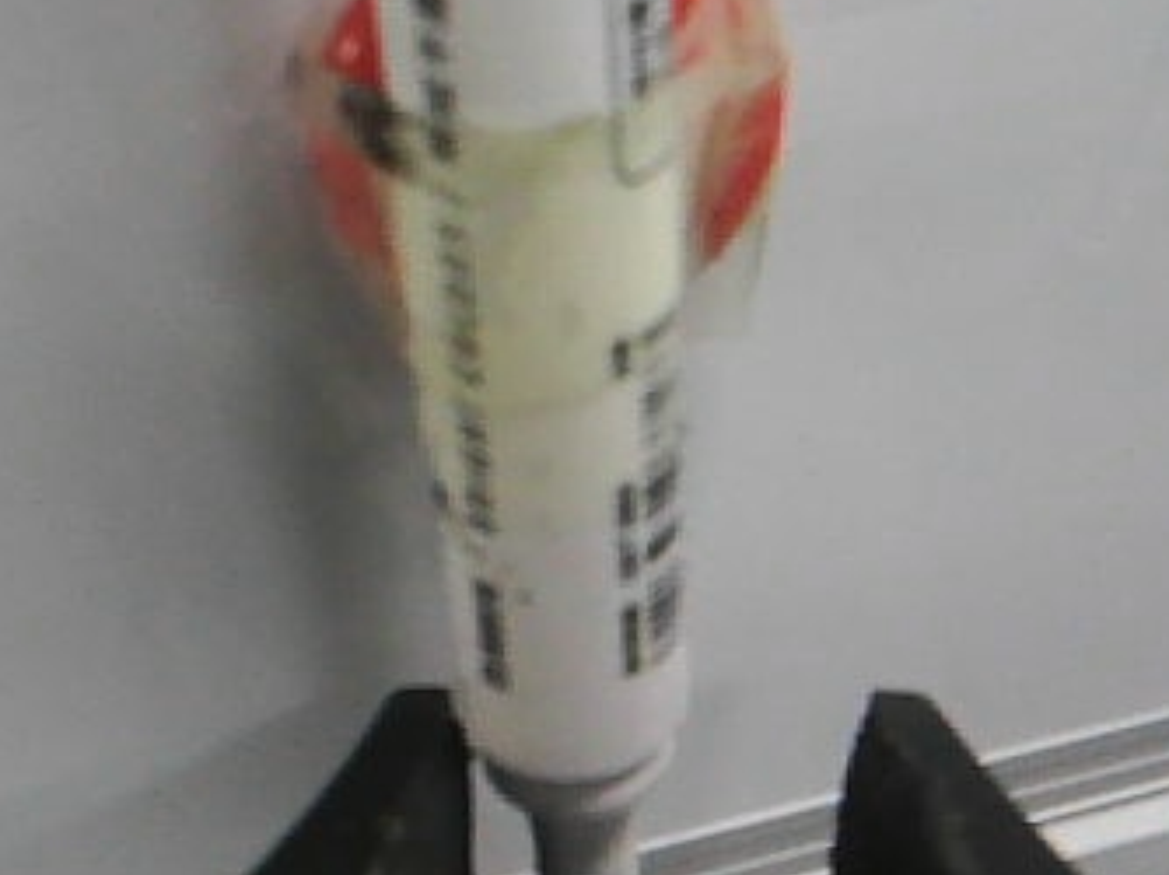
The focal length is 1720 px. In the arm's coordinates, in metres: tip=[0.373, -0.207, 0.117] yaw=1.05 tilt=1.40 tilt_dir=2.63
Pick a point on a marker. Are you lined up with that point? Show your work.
Marker: at (537, 253)
Going straight down, the gripper lands at: (653, 812)
Error right in the picture ≈ -0.005 m
Error up in the picture ≈ -0.004 m
Picture right, in the arm's axes = (cos(yaw), sin(yaw)) = (cos(1.05), sin(1.05)) = (0.498, 0.867)
Picture up, in the arm's axes = (-sin(yaw), cos(yaw)) = (-0.867, 0.498)
Move = error right × picture right + error up × picture up = -0.005 × (0.498, 0.867) + (-0.004) × (-0.867, 0.498) = (0.001, -0.006) m
Target = tip + move = (0.373, -0.207) + (0.001, -0.006) = (0.374, -0.213) m
Distance to move = √(0.001² + (-0.006)²) = 0.006 m
Lined up (within 0.02 m)? 0.006 < 0.02, so yes
